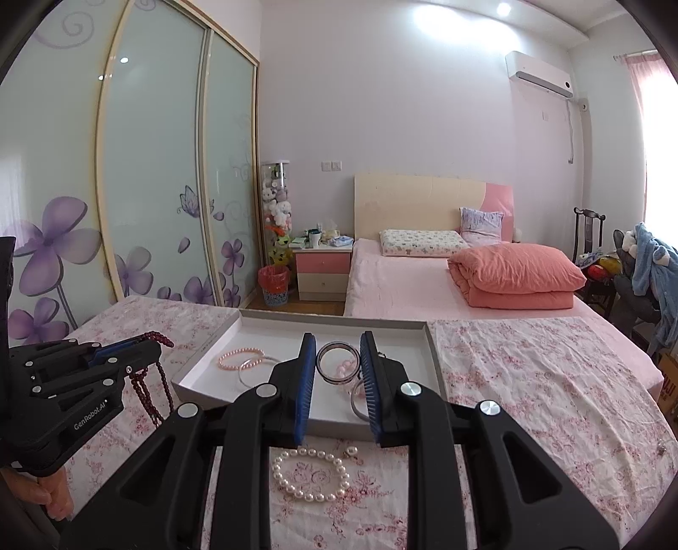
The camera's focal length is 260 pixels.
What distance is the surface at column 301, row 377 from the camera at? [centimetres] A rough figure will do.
Approximately 8 centimetres
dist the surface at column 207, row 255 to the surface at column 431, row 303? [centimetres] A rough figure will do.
Approximately 138 centimetres
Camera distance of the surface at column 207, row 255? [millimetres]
Approximately 1569 millimetres
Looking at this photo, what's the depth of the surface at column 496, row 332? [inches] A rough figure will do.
Approximately 16 inches
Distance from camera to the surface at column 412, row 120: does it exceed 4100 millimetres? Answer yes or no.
No
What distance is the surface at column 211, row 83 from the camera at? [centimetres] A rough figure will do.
Approximately 126 centimetres
